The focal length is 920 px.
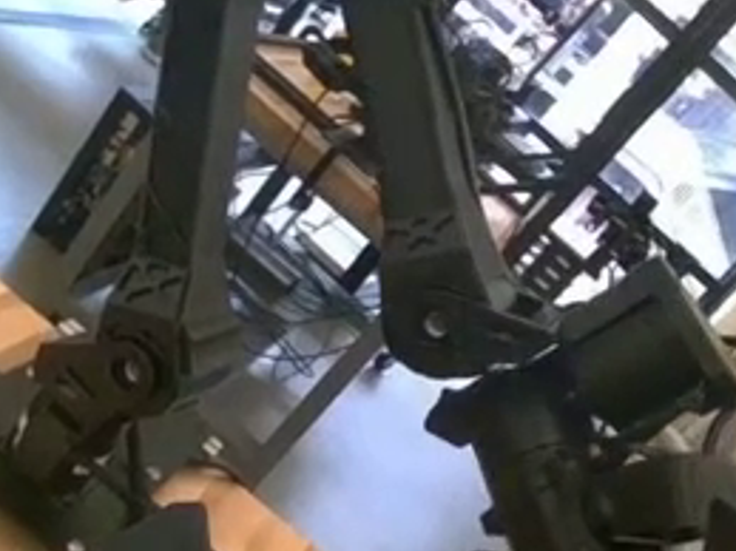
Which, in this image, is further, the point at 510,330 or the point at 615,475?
the point at 510,330

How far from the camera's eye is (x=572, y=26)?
3.54 meters

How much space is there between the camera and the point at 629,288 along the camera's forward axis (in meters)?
0.44

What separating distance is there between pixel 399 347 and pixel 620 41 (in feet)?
10.89

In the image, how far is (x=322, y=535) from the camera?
2.26 meters

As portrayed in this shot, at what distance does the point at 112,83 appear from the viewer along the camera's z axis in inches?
150.60

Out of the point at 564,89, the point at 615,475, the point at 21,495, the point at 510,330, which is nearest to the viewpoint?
the point at 615,475

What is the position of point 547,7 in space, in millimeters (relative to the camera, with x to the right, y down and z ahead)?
(674, -998, 3555)

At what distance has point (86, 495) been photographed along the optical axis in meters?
0.56

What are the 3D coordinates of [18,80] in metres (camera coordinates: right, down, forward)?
(-1.182, -0.651, 3.218)

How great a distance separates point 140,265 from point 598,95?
3.28 metres

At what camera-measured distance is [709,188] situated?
154.64 inches

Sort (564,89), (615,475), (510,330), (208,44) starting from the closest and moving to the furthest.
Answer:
(615,475) < (510,330) < (208,44) < (564,89)

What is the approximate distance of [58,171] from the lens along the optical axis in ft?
9.38

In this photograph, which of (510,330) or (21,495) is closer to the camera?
(510,330)

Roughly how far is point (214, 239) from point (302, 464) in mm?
2038

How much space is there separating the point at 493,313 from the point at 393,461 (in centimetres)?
248.0

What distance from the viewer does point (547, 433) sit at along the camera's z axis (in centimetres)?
43.5

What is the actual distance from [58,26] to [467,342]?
3.92m

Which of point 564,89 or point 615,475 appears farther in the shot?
point 564,89

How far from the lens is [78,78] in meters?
3.64

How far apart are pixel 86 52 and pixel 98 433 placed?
3690mm

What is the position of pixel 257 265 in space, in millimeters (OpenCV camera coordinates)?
(-330, -24, 2787)
